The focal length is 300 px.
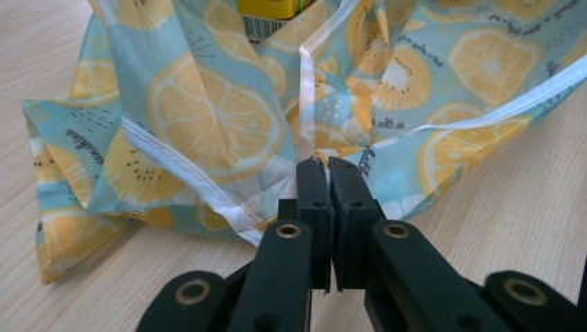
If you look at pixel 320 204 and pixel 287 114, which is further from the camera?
pixel 287 114

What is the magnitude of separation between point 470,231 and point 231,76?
0.135m

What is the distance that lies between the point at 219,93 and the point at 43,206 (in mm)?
92

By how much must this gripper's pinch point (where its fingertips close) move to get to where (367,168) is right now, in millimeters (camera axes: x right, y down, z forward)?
(20, -7, 8)

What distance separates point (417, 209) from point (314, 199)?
5.4 centimetres

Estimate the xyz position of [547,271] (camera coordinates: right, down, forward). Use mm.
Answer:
(114, 48, 134)

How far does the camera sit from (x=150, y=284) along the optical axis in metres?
0.138

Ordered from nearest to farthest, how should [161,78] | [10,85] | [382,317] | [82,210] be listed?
1. [382,317]
2. [161,78]
3. [82,210]
4. [10,85]

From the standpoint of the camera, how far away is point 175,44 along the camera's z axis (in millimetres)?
107

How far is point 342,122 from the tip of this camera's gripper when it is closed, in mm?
51

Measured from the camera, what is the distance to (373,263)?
7.3cm

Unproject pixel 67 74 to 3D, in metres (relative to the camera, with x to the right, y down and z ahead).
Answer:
(-0.164, -0.067, 0.215)

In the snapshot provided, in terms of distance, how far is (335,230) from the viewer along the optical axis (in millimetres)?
85

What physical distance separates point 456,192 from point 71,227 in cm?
18.5

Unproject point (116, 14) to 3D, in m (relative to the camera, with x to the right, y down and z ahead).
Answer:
(-0.057, -0.049, 0.096)

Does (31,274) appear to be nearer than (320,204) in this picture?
No

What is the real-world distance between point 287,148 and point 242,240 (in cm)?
4.9

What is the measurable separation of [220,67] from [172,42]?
0.028m

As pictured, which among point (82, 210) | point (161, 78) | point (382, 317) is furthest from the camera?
point (82, 210)

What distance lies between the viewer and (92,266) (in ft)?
0.469

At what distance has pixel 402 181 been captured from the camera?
0.381 feet

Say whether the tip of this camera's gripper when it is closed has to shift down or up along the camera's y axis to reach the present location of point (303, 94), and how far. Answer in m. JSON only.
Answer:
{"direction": "up", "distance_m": 0.046}

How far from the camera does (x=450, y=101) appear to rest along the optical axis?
0.561 ft

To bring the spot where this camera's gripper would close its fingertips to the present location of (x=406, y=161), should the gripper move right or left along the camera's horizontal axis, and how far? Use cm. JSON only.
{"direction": "right", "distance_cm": 3.6}

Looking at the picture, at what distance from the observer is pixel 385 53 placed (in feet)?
0.610

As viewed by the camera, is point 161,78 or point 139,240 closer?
point 161,78

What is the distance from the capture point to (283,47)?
0.181 meters
